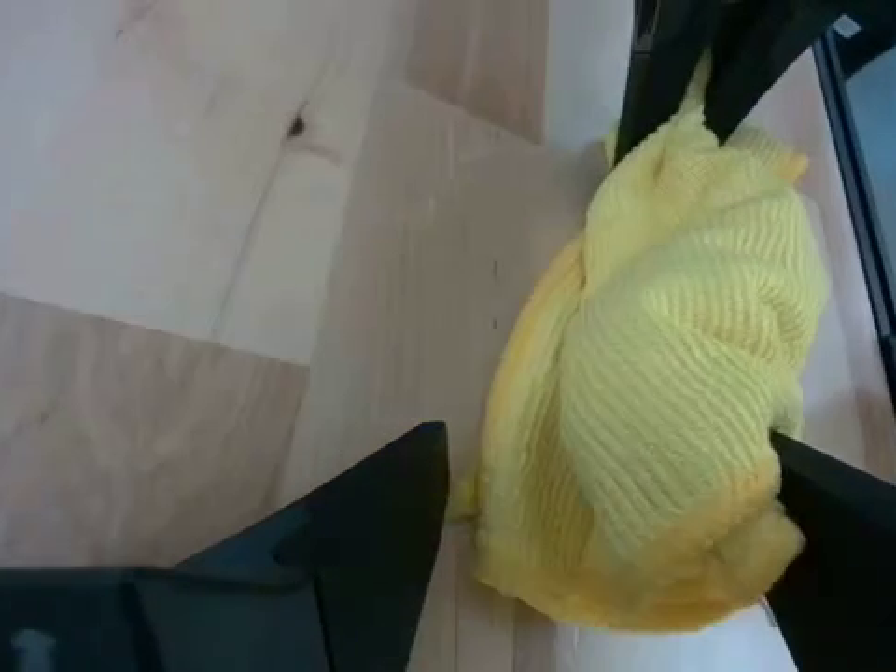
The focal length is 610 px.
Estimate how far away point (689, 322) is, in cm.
9.9
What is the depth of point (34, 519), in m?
0.077
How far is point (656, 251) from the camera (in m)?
0.116
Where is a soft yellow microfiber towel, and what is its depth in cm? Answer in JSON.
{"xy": [641, 538], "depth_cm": 8.5}
